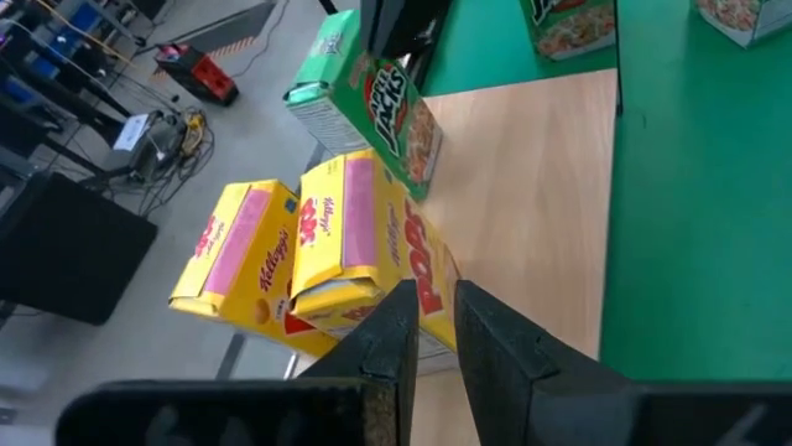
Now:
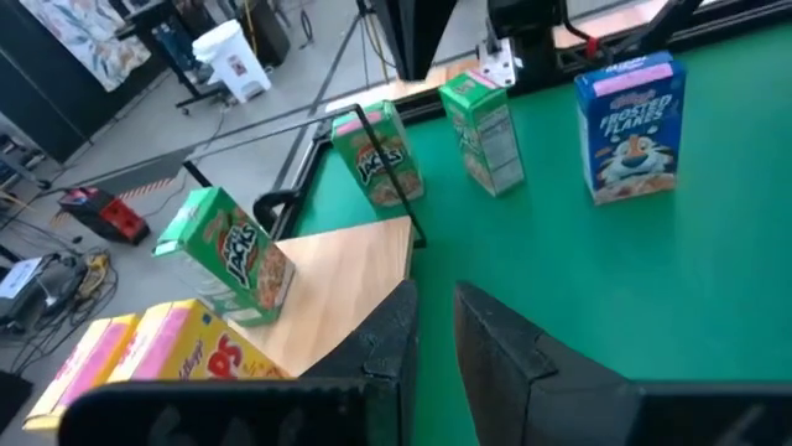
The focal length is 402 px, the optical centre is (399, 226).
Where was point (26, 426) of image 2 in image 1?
[173, 304]
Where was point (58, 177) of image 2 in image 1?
[151, 34]
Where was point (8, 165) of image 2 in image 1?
[107, 19]
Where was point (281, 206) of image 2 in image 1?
[407, 57]
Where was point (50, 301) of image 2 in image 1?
[160, 156]
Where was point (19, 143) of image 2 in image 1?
out of view
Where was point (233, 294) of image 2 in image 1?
[381, 162]
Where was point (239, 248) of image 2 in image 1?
[387, 101]
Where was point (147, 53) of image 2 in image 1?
out of view
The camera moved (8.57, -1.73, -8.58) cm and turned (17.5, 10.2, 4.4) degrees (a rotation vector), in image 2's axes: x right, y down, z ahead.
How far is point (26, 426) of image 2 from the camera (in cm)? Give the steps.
Same point in image 1: (173, 304)
Lens distortion: small
Without the rotation = (173, 304) rotated by (-17.5, -10.2, -4.4) degrees = (40, 494)
Parallax in y = 494 - 426 = 68 px
Pixels from centre = 494 - 226 = 268 px
Depth = (focal length × move down - pixels from centre × move ahead) / parallax = (402 × (-1.73) - 268 × (-8.58)) / 68 = (-695.46 - (-2299.44)) / 68 = 1603.98 / 68 = 23.6 cm
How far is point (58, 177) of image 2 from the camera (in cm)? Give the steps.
Same point in image 1: (151, 34)
Lens distortion: small
Without the rotation = (151, 34) rotated by (-17.5, -10.2, -4.4) degrees = (58, 176)
Parallax in y = 176 - 177 = -1 px, too small to triangulate
Depth by eye ≈ 429.0 cm
